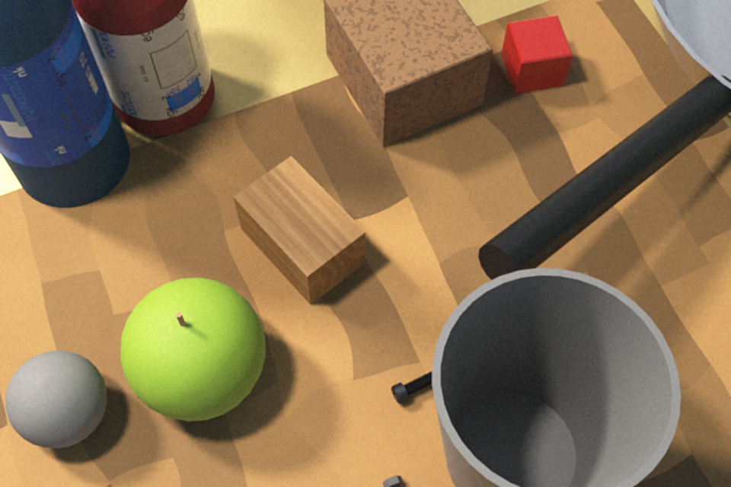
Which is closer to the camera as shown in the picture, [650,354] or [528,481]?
[650,354]

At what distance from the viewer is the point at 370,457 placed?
0.422 meters

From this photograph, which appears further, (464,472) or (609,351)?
(609,351)

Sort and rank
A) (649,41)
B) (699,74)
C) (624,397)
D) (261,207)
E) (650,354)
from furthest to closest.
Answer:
(649,41) → (699,74) → (261,207) → (624,397) → (650,354)

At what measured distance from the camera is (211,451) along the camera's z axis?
42.3 cm

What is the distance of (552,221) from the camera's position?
1.307 feet

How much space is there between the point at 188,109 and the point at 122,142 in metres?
0.039

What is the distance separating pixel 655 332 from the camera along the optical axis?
1.110 feet

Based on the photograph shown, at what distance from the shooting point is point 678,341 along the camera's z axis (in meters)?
0.448

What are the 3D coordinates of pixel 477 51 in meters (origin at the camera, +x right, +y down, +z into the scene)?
(0.056, -0.097, 0.467)

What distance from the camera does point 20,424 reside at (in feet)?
1.295

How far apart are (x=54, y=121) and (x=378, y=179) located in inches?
6.48

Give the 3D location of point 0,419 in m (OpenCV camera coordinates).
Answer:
(-0.169, 0.081, 0.430)

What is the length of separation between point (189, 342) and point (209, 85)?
0.169m

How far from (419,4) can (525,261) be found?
166 millimetres

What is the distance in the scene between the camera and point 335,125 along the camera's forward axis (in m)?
0.505

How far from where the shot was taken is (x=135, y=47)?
1.429 feet

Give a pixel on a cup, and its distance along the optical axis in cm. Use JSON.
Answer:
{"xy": [553, 385], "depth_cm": 41.4}

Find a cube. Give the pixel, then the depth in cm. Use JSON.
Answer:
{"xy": [536, 54], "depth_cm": 49.2}
